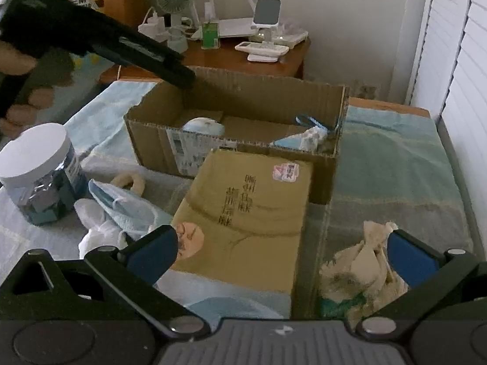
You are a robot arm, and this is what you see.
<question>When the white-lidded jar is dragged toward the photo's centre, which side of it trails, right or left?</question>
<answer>left</answer>
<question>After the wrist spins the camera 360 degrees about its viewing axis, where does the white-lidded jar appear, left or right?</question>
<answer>left</answer>
